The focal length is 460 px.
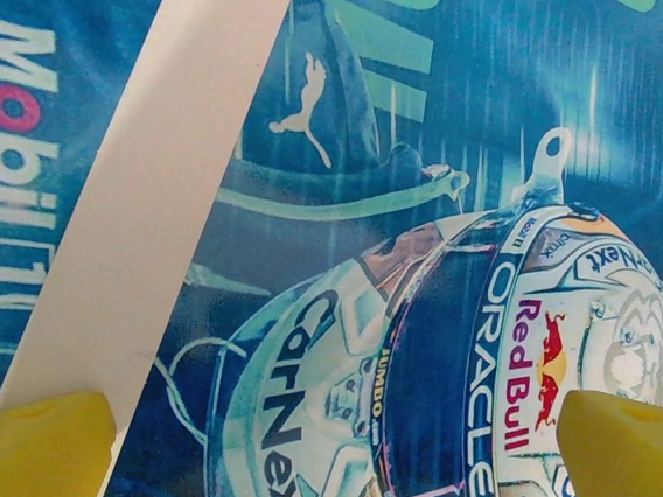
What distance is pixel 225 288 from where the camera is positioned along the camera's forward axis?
0.350 feet

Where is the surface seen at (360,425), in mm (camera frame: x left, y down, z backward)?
(-8, 49, -127)

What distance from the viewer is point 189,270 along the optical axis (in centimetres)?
10.2

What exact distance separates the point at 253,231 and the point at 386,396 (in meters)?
0.06

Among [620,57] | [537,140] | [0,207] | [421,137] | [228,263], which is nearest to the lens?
[0,207]

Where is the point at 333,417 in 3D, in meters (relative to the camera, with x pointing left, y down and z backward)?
(0.000, 0.045, -0.122)

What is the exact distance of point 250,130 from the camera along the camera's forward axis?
0.350 ft

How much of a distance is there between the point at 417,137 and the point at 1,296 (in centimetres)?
10.5

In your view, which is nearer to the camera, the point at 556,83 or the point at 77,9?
the point at 77,9

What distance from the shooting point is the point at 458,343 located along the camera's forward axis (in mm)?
143

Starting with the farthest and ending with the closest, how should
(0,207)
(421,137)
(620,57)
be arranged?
(620,57) > (421,137) > (0,207)

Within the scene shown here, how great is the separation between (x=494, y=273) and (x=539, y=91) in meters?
0.06

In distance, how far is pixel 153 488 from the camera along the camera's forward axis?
0.329ft

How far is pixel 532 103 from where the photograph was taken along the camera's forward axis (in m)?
0.15

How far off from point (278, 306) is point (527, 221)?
0.09 metres

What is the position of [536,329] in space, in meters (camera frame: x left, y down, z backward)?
(-0.071, 0.028, -0.159)

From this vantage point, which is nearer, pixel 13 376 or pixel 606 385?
pixel 13 376

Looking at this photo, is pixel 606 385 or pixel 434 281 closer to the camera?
pixel 434 281

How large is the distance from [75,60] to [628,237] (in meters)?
0.20

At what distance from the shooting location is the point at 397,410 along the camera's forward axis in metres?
0.13

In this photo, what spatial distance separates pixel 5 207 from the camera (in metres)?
0.09

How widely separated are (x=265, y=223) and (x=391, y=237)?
36 mm

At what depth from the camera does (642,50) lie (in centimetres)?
18.1
